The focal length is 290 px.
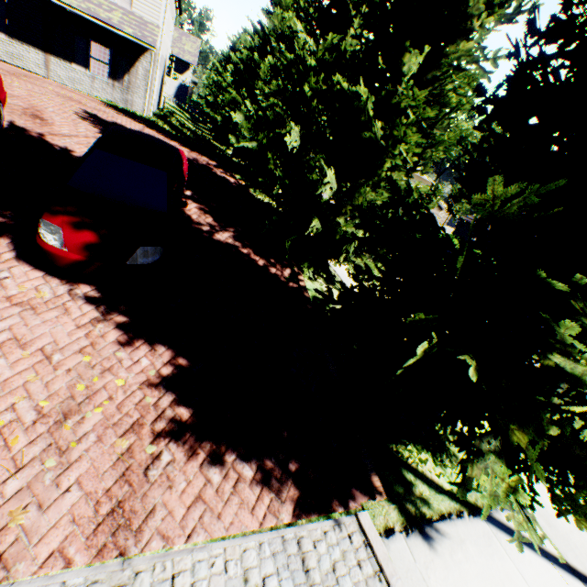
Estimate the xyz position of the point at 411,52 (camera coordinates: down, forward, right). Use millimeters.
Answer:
(-5412, 6598, 2649)

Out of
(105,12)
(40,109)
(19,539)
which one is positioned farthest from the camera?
(105,12)

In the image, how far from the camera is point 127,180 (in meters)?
5.38

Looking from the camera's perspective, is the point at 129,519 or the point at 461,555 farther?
the point at 461,555

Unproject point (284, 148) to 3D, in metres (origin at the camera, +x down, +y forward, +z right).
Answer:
(-6.28, 12.68, -0.38)

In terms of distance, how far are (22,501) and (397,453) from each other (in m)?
4.97

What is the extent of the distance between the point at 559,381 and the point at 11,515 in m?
5.22

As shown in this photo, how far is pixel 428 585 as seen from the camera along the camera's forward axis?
355 cm

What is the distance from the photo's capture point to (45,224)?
446cm

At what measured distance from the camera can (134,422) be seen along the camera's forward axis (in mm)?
3713

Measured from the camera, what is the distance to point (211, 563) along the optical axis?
3.02 metres

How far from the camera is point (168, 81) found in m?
52.3

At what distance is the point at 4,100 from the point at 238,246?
6.23 meters

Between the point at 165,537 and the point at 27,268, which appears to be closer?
the point at 165,537

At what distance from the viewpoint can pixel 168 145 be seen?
6695mm

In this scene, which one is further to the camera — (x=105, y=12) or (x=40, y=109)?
(x=105, y=12)

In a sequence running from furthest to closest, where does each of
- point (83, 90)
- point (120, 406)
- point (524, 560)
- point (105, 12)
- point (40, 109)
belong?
point (83, 90) > point (105, 12) > point (40, 109) > point (524, 560) > point (120, 406)

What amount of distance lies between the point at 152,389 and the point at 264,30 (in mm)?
23571

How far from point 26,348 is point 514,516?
6.55m

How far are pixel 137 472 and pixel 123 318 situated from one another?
2.36m

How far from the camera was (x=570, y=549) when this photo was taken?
4.79 m

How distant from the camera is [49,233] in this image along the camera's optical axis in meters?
4.50

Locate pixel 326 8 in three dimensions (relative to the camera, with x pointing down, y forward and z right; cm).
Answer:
(-997, 1027, 114)
